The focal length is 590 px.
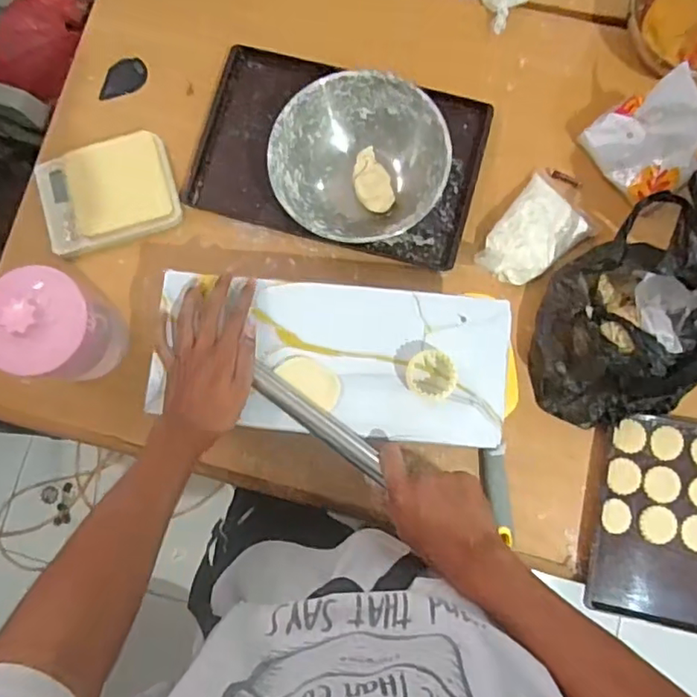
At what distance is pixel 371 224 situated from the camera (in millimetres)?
795

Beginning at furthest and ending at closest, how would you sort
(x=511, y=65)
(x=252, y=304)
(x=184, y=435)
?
(x=511, y=65)
(x=252, y=304)
(x=184, y=435)

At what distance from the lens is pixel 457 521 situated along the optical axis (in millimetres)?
536

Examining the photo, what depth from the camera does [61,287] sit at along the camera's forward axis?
0.640 meters

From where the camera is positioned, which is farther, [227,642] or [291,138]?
[291,138]

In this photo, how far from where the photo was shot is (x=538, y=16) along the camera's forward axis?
0.800 m

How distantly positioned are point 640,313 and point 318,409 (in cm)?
39.1

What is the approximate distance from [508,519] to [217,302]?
433 millimetres

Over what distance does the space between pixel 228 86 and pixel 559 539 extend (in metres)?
0.740

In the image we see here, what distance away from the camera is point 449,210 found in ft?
2.585

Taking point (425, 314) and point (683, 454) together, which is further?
point (683, 454)

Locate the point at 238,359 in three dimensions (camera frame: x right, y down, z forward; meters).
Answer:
(-0.110, 0.011, 0.594)

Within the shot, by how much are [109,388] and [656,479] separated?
71.0 cm

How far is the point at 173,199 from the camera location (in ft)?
2.612

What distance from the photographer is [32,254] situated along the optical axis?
0.778m

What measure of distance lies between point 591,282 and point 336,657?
0.522m

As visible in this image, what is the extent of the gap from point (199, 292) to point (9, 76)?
1171mm

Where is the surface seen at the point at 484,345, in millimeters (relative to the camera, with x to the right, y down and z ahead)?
(144, -4, 628)

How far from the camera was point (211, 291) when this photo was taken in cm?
63.5

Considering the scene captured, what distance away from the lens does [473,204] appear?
31.59 inches

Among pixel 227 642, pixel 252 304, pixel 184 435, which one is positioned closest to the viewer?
pixel 227 642

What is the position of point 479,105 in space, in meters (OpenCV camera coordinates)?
(0.176, -0.326, 0.796)

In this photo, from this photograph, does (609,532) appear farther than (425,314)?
Yes
